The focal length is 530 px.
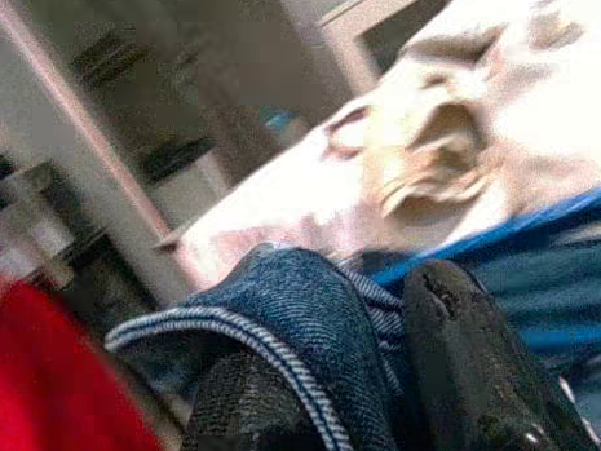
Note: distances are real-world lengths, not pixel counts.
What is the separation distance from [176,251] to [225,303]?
67.6 cm

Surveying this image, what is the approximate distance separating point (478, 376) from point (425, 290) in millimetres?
20

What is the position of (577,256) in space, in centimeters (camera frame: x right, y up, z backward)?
(7.8, -0.9, -14.4)

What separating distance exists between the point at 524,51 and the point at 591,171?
0.289 ft

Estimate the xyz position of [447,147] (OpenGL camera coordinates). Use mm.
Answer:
(91, 47, -321)

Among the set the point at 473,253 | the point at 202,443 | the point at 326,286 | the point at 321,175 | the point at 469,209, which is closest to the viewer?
the point at 202,443

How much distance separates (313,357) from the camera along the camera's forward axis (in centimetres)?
6.7

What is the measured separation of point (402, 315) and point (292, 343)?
0.101 ft

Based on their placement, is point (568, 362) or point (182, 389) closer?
point (182, 389)

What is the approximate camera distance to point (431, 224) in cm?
33.0

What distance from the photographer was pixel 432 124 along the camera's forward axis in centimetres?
32.4

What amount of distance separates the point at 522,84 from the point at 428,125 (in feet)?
0.218

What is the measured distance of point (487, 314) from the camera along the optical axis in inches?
2.83

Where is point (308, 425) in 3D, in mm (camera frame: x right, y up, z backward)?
(1, -25, -64)

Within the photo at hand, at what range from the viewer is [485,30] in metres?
0.322

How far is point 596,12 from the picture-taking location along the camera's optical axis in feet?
1.091

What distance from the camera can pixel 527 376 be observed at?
2.48 inches

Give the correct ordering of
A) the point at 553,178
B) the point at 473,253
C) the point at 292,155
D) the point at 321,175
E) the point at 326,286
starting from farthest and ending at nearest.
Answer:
1. the point at 292,155
2. the point at 321,175
3. the point at 553,178
4. the point at 473,253
5. the point at 326,286

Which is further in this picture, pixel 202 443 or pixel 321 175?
pixel 321 175

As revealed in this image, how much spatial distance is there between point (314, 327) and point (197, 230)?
612 mm

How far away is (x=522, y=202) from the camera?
271 millimetres

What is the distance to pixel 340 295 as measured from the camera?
0.083 meters
